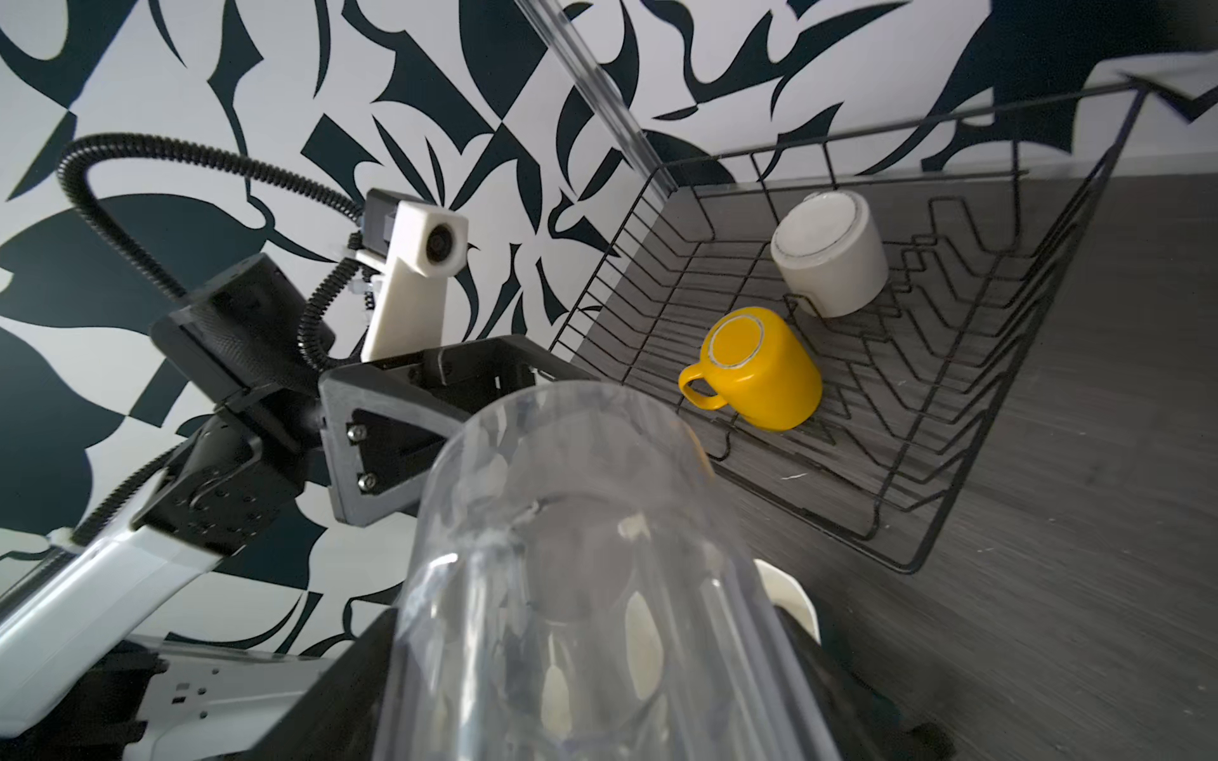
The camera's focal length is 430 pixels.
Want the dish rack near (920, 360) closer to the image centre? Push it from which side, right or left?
right
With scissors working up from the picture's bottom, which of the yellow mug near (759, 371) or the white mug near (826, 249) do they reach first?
the yellow mug
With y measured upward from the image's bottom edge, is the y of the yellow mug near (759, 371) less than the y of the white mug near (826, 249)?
yes
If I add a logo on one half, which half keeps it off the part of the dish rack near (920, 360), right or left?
left
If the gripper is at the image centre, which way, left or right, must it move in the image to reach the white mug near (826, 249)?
right
